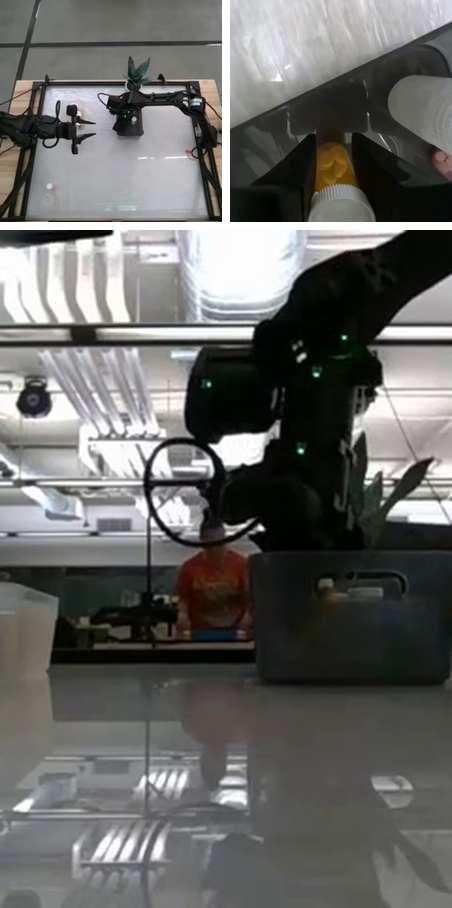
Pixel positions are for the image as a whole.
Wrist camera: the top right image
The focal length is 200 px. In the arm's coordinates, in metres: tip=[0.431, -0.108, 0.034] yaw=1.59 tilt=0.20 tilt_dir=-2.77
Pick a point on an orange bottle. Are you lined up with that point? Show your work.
Orange bottle: pixel (333, 166)
Spot straight below the gripper: (338, 144)
Gap right in the image ≈ -0.002 m
Gap up in the image ≈ -0.002 m
Image right, in the arm's axes = (cos(yaw), sin(yaw)) = (cos(1.59), sin(1.59)) = (-0.019, 1.000)
Image up, in the arm's axes = (-sin(yaw), cos(yaw)) = (-1.000, -0.019)
Move = gap right × image right + gap up × image up = -0.002 × (-0.019, 1.000) + (-0.002) × (-1.000, -0.019) = (0.002, -0.002) m
New position = tip + move = (0.431, -0.108) + (0.002, -0.002) = (0.433, -0.110) m
Length of the move = √(0.002² + (-0.002)²) = 0.003 m
Lined up (within 0.02 m)? 0.003 < 0.02, so yes
